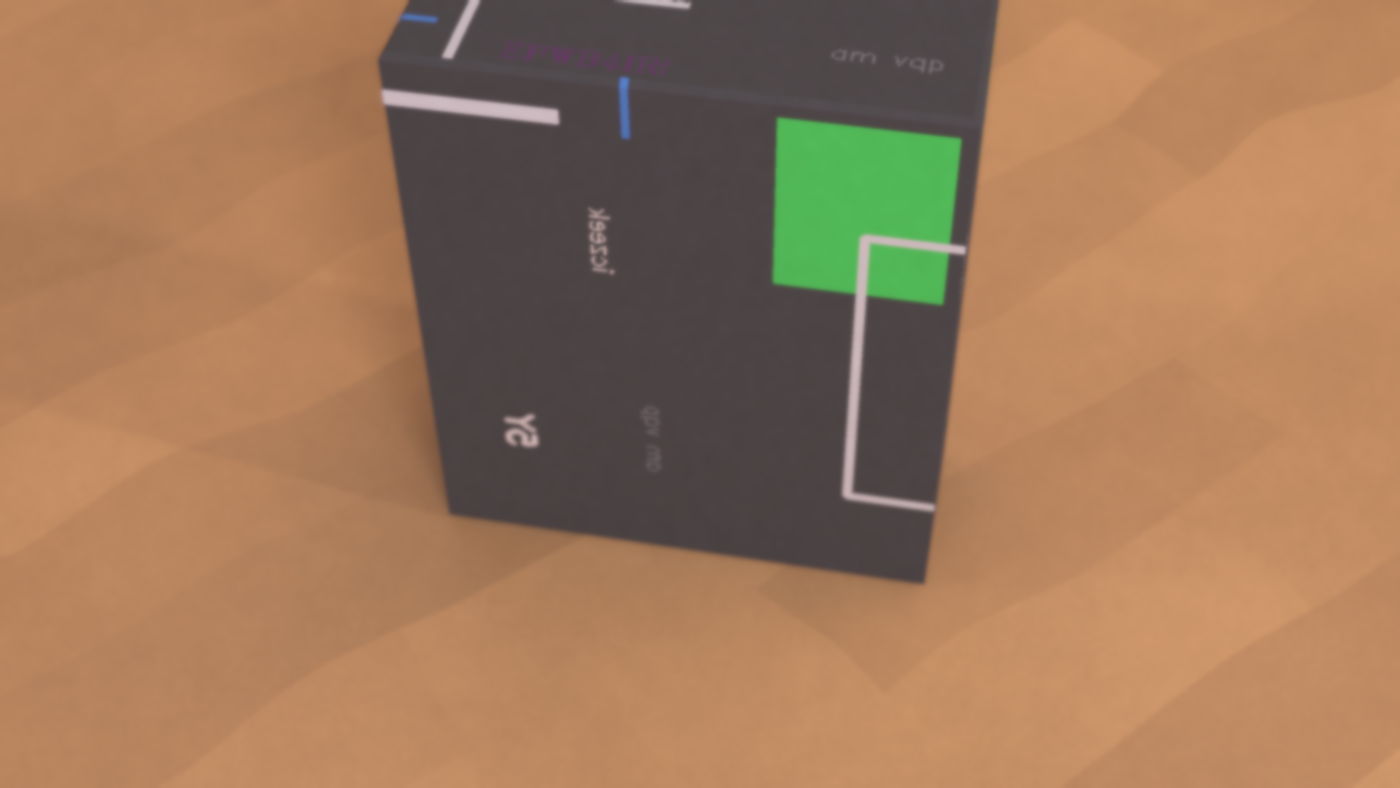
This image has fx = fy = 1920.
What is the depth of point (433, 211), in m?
0.232
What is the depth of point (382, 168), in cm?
32.9
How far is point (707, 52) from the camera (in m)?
0.216
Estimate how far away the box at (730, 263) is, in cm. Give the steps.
Real size ≈ 6.8 cm
Endpoints: (403, 224), (963, 292)
Apparent size = sqrt((963 - 403)^2 + (292 - 224)^2) = 564 px
Distance from the camera = focal length * real size / apparent size = 1920 * 6.8 / 564 = 23.1 cm
